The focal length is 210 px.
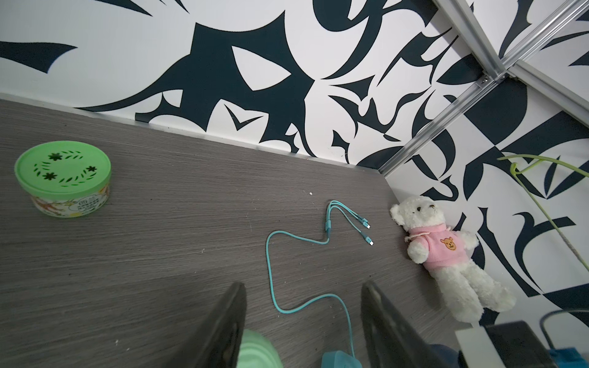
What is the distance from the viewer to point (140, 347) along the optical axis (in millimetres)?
207

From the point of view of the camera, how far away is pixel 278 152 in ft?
1.756

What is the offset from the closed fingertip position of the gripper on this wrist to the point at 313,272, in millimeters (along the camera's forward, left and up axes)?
(278, -24, -111)

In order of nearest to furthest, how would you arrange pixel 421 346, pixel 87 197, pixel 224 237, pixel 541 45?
pixel 421 346 < pixel 87 197 < pixel 224 237 < pixel 541 45

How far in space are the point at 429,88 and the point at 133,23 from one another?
664mm

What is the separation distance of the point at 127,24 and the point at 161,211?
9.63 inches

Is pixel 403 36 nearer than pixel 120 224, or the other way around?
pixel 120 224

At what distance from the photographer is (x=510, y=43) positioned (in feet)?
1.723

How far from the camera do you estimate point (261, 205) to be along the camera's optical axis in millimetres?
400

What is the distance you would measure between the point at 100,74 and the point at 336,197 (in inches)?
19.79

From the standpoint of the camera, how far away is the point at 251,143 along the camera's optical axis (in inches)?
20.15

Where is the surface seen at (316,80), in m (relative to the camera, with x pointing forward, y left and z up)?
(0.444, -0.035, 0.195)

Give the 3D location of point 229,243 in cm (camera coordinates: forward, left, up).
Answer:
(32.0, 11.1, -9.6)

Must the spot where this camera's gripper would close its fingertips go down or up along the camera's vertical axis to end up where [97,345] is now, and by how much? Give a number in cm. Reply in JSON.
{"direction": "down", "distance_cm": 9.8}

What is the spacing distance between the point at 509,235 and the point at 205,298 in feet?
2.437

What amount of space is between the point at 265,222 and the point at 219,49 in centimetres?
28.7

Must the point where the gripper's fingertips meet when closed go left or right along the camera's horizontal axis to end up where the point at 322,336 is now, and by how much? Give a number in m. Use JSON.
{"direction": "right", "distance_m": 0.034}

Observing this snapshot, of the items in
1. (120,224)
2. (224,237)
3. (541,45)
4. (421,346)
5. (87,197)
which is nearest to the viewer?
(421,346)

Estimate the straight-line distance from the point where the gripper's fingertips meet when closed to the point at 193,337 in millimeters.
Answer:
46

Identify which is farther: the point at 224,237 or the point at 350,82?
the point at 350,82

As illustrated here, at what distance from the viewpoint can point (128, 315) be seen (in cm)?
21.6

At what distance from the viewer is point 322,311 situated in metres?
0.337

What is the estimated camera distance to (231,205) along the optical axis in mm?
363

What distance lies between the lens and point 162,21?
0.955 feet

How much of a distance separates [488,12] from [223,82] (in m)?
0.571

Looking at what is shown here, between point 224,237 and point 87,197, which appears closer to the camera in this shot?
point 87,197

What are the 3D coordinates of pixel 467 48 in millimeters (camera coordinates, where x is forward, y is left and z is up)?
(511, -415, 300)
